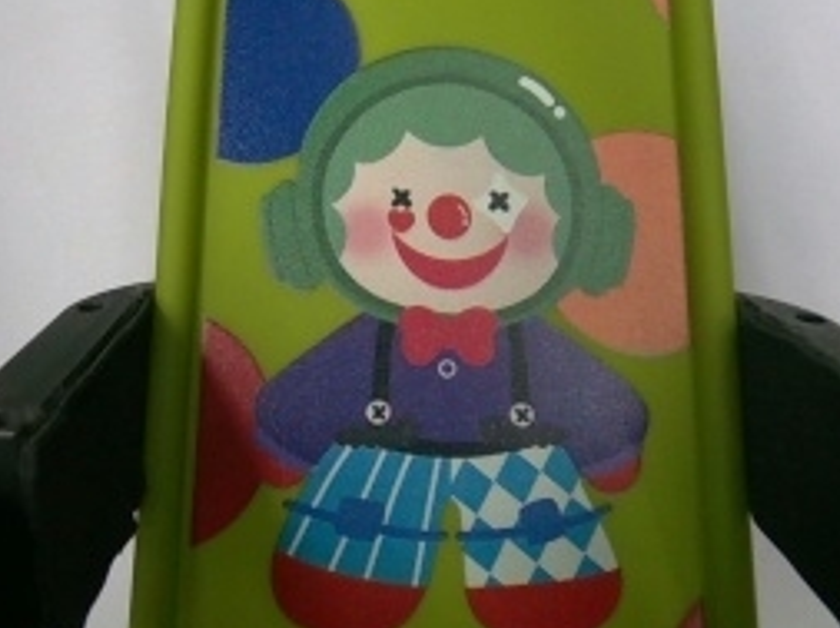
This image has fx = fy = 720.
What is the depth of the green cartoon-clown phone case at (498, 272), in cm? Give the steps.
Actual size ≈ 6.4 cm
Endpoints: (157, 272), (728, 272)
Size in the image = 728 − 157 = 571 px
Distance from the camera = focal length × actual size / size in the image = 720 × 6.4 / 571 = 8.1 cm
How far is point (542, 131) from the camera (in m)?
0.084
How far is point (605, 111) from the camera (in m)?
0.084
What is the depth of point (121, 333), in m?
0.074
